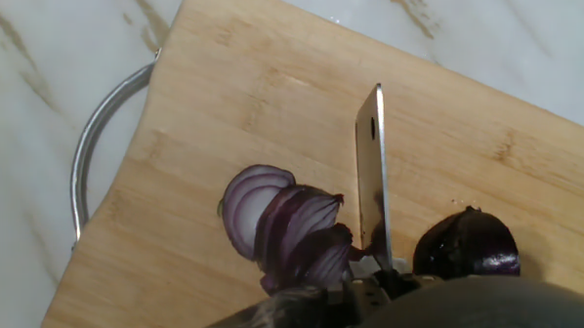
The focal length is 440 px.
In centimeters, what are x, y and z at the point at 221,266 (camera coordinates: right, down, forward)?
(-4.1, 5.9, 25.4)

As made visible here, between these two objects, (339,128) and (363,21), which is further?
(363,21)

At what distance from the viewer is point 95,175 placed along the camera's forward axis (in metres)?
0.27

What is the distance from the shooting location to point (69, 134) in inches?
10.89

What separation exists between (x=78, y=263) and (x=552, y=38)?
0.32 m

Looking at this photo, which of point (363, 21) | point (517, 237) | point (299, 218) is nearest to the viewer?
point (299, 218)

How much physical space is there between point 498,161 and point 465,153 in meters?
0.02

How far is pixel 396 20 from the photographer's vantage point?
0.28m

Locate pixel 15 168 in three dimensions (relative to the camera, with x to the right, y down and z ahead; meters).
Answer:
(-0.170, 0.003, 0.276)

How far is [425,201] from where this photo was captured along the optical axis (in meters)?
0.25

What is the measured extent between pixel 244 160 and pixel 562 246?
0.19 meters

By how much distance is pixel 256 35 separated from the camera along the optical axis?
0.848 feet

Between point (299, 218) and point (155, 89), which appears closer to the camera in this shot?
point (299, 218)

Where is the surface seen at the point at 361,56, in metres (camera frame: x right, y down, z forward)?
(0.040, -0.062, 0.256)

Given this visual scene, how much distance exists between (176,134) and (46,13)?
0.12 metres

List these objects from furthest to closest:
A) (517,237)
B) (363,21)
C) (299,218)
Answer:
(363,21) > (517,237) > (299,218)

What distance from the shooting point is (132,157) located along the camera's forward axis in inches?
10.16

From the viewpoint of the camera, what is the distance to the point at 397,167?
0.25 meters

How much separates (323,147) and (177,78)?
0.09m

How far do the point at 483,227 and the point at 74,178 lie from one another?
0.24 metres

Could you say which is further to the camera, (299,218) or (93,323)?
(93,323)

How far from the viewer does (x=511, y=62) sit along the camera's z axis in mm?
273

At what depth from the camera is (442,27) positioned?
27.6 cm
